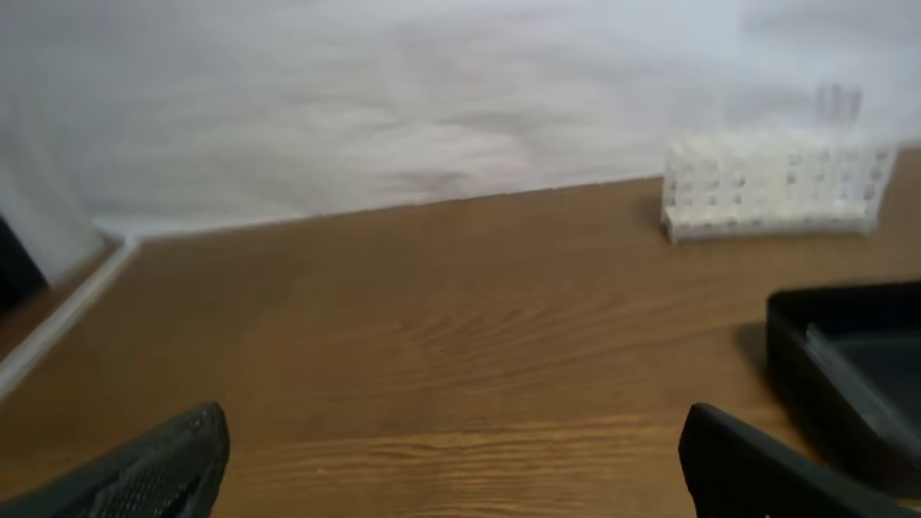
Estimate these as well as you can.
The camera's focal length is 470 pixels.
**Question:** Looking at the image, is the white perforated rack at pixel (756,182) situated on the gripper's left or right? Tell me briefly.
**Answer:** I'd say right.

**Question:** In which lateral direction, left or right, does the black tray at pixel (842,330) sit relative to the gripper? Tell me briefly.
**Answer:** Right, I think.

**Question:** Along the approach vector, what's the offset from the TCP to the white perforated rack (centimetres)? Tell me briefly.
**Answer:** About 36.0 cm along the axis.

**Question:** How far is the black tray in front of your fingers, counting only the direction they point (centimetres)? Tell me briefly.
**Answer:** 21.1 cm ahead.

